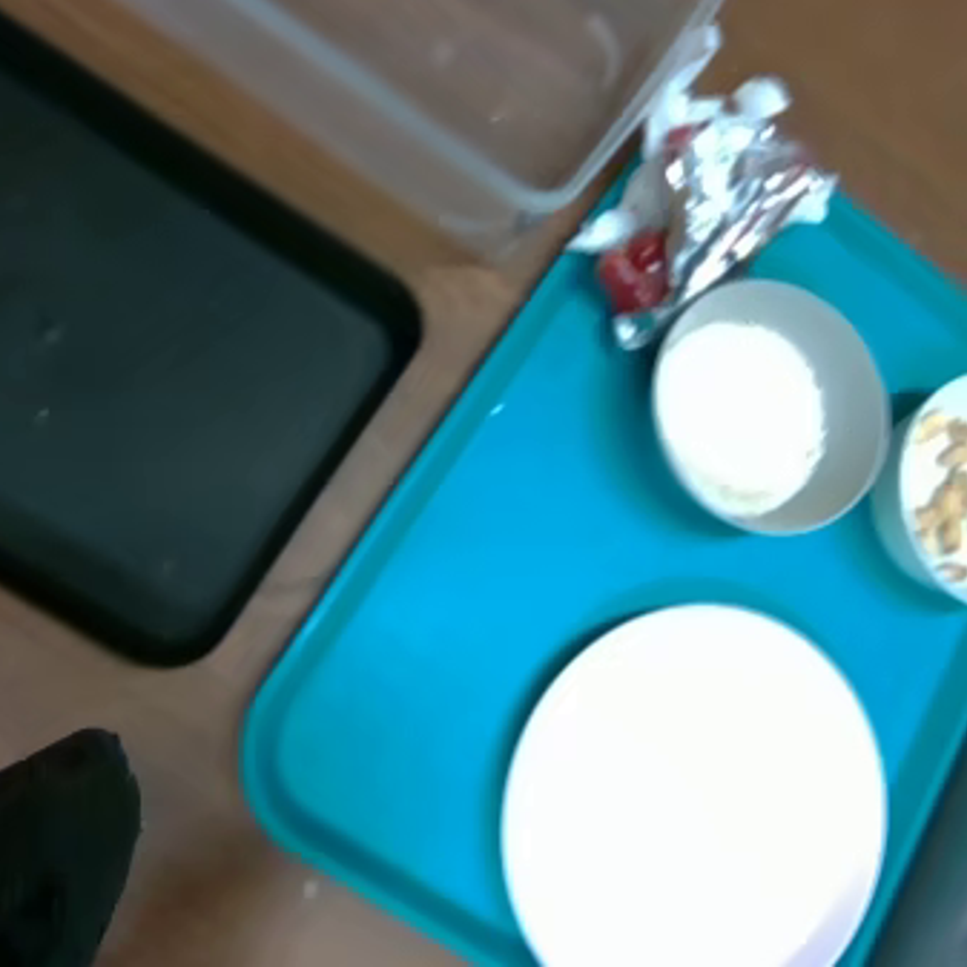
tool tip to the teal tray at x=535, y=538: 34.2 cm
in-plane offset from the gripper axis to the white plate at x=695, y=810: right 5.4 cm and down 26.6 cm
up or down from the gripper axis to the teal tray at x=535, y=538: down
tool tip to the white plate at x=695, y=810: 36.5 cm
